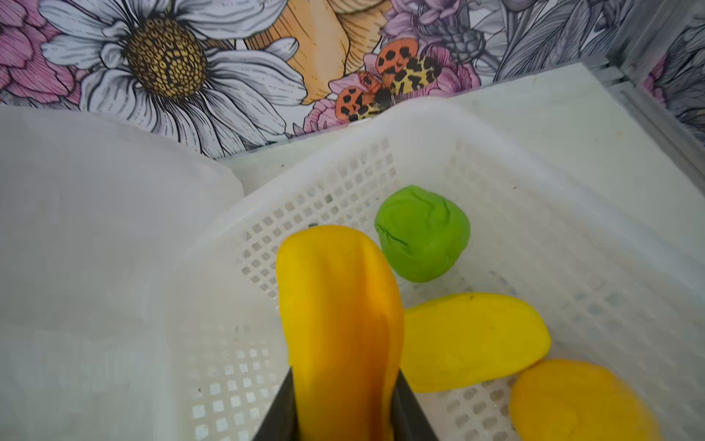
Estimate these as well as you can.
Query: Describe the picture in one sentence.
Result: A black gripper holds a yellow-orange object above a white perforated basket containing a green item and other yellow ones, with a floral pattern behind.
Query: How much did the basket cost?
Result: The photo can't show what the basket cost.
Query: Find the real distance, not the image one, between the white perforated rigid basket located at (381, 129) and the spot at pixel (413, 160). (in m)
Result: Looks like 0.038 m.
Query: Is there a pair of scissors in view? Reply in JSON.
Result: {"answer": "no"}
